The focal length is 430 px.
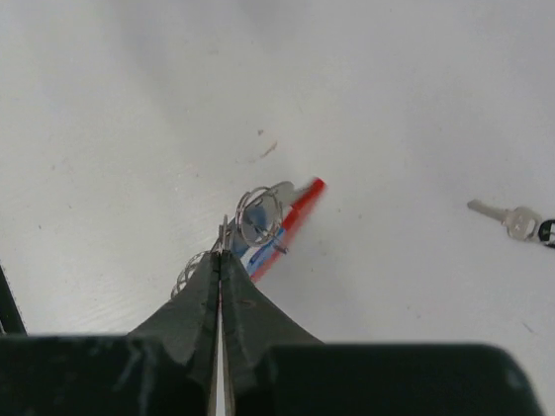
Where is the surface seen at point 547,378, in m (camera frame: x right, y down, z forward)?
(0.192, 0.123, 0.330)

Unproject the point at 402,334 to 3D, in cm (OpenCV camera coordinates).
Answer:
(9.1, 9.3, 32.7)

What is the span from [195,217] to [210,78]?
0.114m

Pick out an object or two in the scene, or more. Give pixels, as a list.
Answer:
- blue-headed key (260, 217)
- keyring (291, 218)

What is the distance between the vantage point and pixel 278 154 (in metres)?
0.338

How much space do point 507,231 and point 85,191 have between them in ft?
1.067

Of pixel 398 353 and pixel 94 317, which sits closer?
pixel 398 353

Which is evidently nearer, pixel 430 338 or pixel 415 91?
pixel 430 338

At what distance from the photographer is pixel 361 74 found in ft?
1.151

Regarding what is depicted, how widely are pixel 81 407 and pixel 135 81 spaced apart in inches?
13.68

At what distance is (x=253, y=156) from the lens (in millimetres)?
337

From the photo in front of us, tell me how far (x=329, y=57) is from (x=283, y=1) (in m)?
0.062

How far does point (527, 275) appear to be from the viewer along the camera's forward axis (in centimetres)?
33.8

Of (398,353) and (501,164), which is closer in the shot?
(398,353)

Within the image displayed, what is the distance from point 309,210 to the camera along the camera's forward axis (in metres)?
0.333

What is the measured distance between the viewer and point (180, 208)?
1.074 ft

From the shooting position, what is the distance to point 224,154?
13.21 inches

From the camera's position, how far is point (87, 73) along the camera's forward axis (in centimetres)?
33.7
